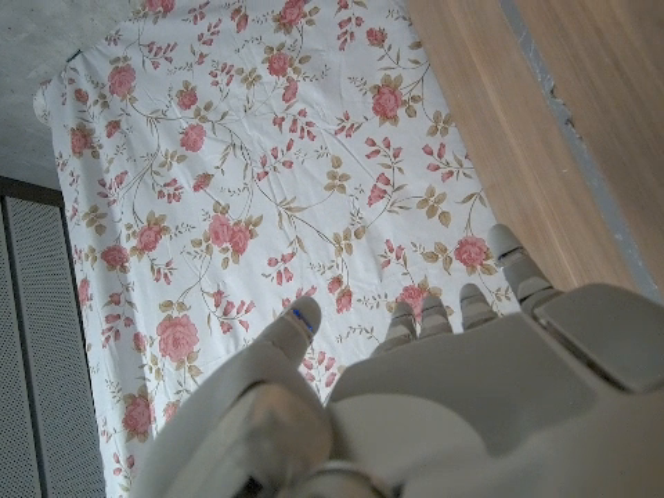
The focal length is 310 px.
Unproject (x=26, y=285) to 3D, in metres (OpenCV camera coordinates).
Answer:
(-1.141, 0.129, 1.265)

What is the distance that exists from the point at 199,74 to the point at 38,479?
1.25 metres

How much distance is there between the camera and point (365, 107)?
0.56m

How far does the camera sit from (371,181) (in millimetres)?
540

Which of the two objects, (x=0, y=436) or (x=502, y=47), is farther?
(x=0, y=436)

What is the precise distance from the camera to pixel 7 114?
1119 millimetres

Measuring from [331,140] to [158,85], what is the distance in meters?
0.46

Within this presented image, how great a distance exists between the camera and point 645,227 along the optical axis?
16.9 cm

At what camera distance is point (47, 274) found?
1.34 m

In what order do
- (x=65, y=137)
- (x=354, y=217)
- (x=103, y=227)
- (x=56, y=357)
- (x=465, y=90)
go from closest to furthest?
(x=465, y=90) < (x=354, y=217) < (x=103, y=227) < (x=65, y=137) < (x=56, y=357)

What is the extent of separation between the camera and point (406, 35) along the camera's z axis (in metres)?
0.56

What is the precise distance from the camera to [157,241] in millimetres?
661

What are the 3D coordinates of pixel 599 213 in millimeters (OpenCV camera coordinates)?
(194, -23, 207)

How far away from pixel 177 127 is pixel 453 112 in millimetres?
574

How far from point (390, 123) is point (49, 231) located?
1569 mm

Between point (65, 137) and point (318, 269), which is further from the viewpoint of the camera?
point (65, 137)

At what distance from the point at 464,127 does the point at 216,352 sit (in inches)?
21.69

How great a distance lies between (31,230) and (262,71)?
1.31 metres

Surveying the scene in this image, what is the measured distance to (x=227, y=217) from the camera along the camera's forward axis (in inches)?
24.68

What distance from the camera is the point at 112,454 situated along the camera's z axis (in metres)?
0.61

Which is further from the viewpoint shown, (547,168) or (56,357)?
(56,357)

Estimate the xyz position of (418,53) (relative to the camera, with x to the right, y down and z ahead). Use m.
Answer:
(0.156, -0.320, 0.544)

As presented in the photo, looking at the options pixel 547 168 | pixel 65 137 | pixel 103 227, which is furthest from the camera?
pixel 65 137
